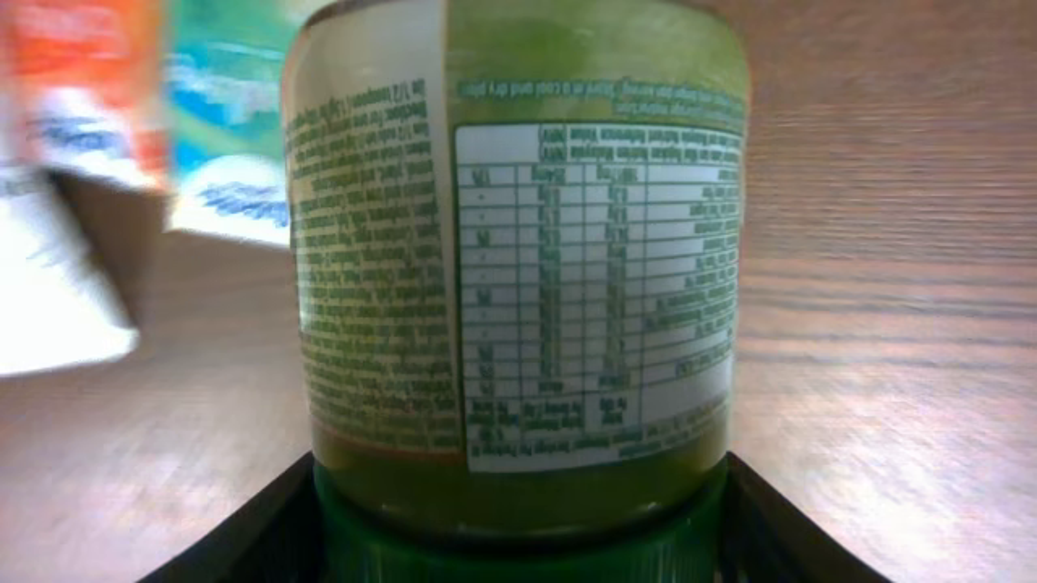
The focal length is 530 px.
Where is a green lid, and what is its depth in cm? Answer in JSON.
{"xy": [665, 553], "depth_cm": 6.7}
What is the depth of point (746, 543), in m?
0.065
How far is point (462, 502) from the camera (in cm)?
6.2
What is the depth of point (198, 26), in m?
0.136
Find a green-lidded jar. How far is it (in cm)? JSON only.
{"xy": [516, 130], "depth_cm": 5.7}
